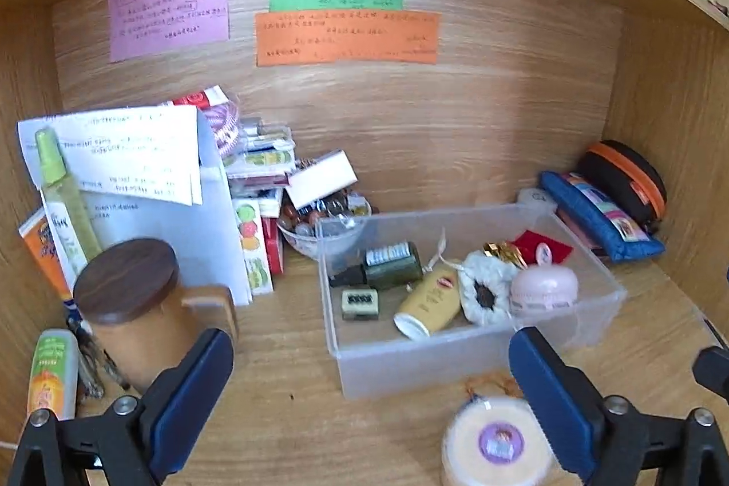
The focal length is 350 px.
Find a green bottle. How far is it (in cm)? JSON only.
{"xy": [391, 264], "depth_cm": 33.2}
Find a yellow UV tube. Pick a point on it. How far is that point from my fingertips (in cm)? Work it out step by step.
Where the fingertips would meet: at (371, 325), depth ≈ 13.1 cm
Yellow UV tube: at (430, 300), depth ≈ 31.3 cm
Forward = object depth - fingertip depth = 31.3 - 13.1 = 18.2 cm
Right of the fingertips ≈ 5.3 cm
Down from the fingertips ≈ 2.6 cm
Straight-line distance = √(forward² + right² + down²) = √(18.2² + 5.3² + 2.6²) = 19.1 cm
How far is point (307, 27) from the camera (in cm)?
32.9
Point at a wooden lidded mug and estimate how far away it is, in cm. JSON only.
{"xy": [134, 310], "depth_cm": 17.9}
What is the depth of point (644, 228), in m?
0.38
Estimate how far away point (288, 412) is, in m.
0.25
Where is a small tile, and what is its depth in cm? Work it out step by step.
Location: (360, 304)
Edge pixels: (341, 303), (379, 303)
Size in the image = 379 - 341 = 38 px
Physical size ≈ 3.5 cm
Depth = focal length · physical size / size in the image = 350 · 3.5 / 38 = 32.2 cm
